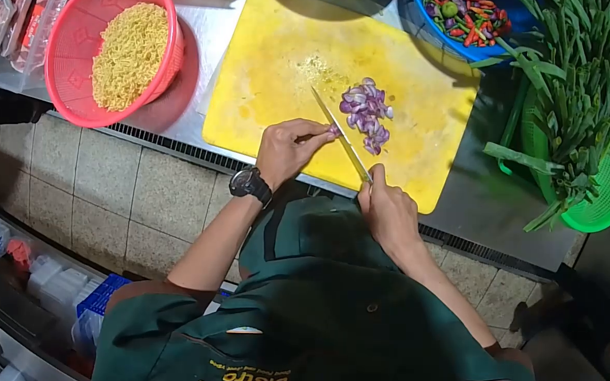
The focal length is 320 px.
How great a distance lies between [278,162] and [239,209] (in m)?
0.094

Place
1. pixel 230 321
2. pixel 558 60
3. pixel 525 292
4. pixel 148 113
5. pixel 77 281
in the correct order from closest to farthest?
1. pixel 230 321
2. pixel 558 60
3. pixel 148 113
4. pixel 77 281
5. pixel 525 292

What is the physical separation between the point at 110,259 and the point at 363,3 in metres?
1.649

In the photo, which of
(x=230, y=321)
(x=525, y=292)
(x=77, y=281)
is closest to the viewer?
(x=230, y=321)

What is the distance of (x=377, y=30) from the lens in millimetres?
488

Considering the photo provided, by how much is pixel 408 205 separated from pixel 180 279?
34.1cm

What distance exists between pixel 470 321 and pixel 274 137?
39.3 cm

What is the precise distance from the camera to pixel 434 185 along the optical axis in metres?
0.553

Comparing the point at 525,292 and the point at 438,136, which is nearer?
the point at 438,136

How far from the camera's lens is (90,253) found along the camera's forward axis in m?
1.448

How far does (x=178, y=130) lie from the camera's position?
533 mm

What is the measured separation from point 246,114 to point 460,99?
0.384 m

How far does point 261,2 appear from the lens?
473mm

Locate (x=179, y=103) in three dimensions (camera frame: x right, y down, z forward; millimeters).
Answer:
(-225, -157, 526)

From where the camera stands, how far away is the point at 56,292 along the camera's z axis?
1.064m

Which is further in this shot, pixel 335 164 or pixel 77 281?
pixel 77 281

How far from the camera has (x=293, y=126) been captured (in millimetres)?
467

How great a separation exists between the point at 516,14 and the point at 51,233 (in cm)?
222.1

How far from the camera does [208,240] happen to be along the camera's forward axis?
0.392 metres

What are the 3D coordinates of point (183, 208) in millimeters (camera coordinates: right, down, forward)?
(-561, 78, 1396)

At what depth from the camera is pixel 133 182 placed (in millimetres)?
1369

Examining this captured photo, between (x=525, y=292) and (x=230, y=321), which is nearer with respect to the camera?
(x=230, y=321)

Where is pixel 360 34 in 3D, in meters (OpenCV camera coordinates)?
(0.094, -0.269, 0.492)
